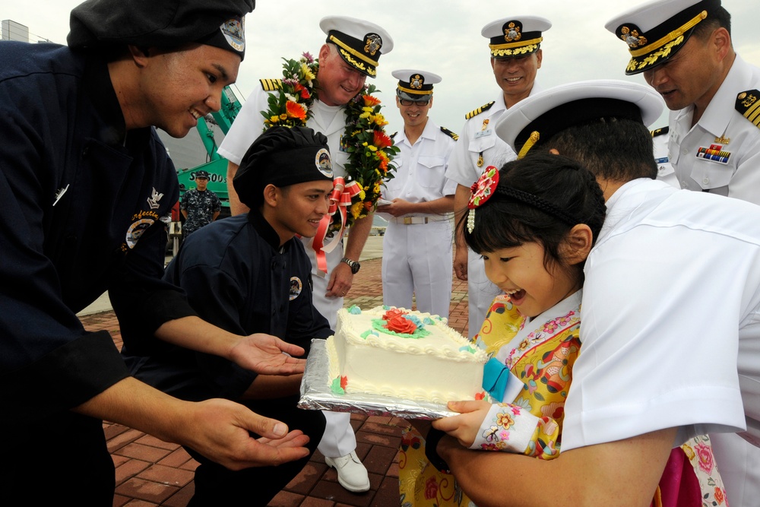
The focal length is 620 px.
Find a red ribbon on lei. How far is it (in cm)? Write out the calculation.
Position in the image: (334, 207)
Edges: (317, 267), (345, 180)
Apparent size = sqrt((345 - 317)^2 + (267 - 180)^2) = 91 px
Actual size ≈ 28.6 cm
Depth = focal length * actual size / apparent size = 620 * 28.6 / 91 = 194.9 cm
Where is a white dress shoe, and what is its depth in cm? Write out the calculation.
Position in the image: (350, 472)
Edges: (326, 456), (367, 490)
Apparent size = sqrt((367 - 326)^2 + (490 - 456)^2) = 53 px
Actual size ≈ 15.3 cm
Depth = focal length * actual size / apparent size = 620 * 15.3 / 53 = 179.0 cm
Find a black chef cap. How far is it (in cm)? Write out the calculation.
Position in the image: (282, 162)
Edges: (232, 184), (327, 142)
Apparent size = sqrt((327 - 232)^2 + (184 - 142)^2) = 104 px
Actual size ≈ 26.4 cm
Depth = focal length * actual size / apparent size = 620 * 26.4 / 104 = 157.4 cm
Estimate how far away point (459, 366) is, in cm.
116.9
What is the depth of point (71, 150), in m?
1.06
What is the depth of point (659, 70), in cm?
171.5
